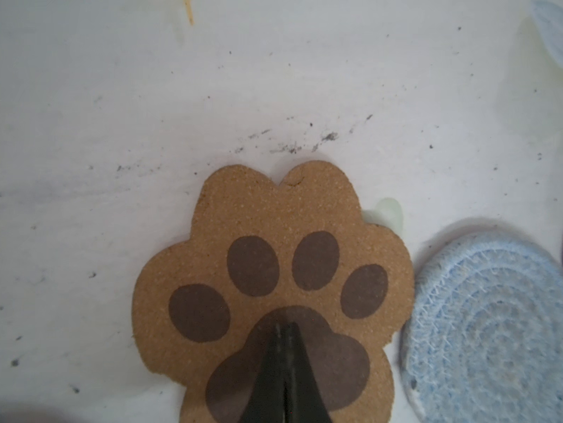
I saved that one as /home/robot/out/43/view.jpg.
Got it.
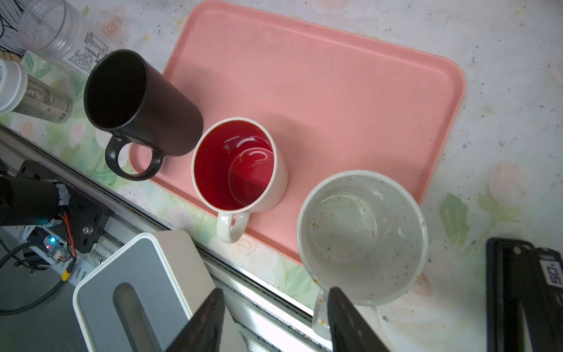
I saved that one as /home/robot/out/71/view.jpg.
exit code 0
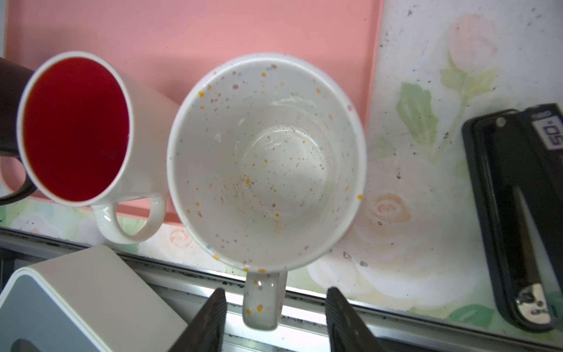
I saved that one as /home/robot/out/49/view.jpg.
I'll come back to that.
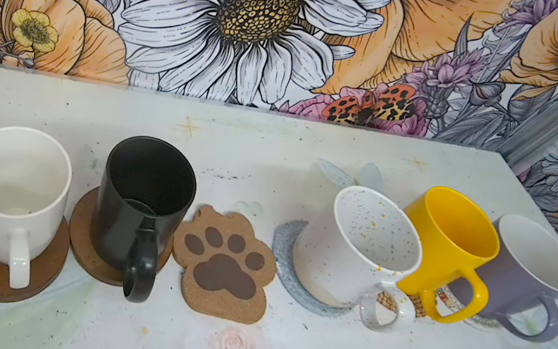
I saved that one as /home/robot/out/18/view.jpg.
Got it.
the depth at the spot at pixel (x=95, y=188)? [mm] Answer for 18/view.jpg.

about 409 millimeters

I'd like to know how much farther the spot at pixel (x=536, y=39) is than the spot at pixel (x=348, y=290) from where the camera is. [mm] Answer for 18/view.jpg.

about 279 millimeters

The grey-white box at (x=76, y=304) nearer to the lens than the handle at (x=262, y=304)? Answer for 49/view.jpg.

no

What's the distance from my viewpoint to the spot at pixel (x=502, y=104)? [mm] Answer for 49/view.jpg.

about 153 millimeters

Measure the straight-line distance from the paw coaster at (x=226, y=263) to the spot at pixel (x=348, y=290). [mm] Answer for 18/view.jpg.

about 119 millimeters

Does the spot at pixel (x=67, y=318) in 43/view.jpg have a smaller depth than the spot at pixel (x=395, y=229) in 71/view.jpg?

yes

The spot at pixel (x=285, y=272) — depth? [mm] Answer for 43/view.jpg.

about 99 millimeters

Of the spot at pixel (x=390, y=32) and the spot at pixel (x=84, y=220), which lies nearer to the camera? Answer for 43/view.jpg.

the spot at pixel (x=84, y=220)

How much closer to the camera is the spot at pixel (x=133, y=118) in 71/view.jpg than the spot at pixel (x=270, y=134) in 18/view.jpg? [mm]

428 millimeters

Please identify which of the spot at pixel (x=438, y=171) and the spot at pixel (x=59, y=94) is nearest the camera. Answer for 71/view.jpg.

the spot at pixel (x=438, y=171)

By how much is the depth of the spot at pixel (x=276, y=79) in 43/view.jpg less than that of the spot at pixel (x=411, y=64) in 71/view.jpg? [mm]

130 millimeters

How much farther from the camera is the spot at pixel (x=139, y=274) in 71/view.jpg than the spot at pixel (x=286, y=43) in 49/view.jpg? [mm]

36 millimeters

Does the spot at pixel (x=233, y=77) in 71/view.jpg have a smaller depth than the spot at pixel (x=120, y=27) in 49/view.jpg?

no

